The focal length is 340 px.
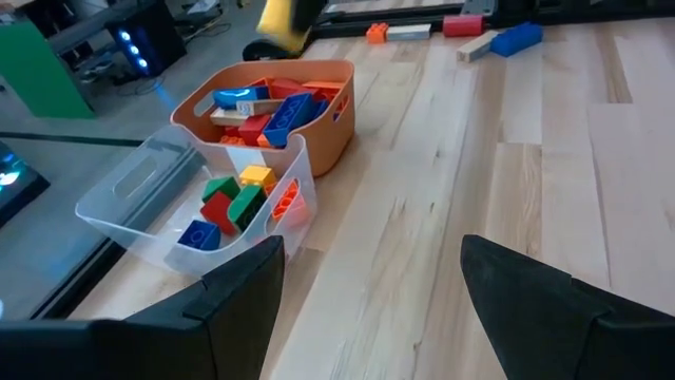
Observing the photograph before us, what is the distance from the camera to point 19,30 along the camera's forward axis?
8.844 feet

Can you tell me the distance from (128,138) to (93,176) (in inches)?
16.77

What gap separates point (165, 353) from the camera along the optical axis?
0.047 metres

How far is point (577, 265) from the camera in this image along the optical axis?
26.1 cm

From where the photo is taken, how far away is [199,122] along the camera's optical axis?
1.413ft

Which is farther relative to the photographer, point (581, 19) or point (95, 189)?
point (581, 19)

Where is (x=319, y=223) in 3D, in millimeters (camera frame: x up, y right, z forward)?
(-31, -22, 347)

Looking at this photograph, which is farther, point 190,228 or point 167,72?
point 167,72

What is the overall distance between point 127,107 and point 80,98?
44.2 centimetres

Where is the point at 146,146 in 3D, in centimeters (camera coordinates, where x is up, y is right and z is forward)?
(5.2, -21.9, 38.2)

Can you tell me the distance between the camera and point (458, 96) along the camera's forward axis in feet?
1.473

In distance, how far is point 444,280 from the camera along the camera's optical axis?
0.275 metres

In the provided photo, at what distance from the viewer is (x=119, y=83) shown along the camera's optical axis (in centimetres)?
356.0

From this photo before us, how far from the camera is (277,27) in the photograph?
25.1 cm

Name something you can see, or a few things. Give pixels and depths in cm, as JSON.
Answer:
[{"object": "red block", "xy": [463, 24], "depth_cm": 55.4}, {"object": "orange tub", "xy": [321, 125], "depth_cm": 35.2}]

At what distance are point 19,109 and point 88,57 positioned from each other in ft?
3.444

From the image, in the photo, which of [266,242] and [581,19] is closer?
[266,242]

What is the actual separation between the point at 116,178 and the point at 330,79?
0.863 ft
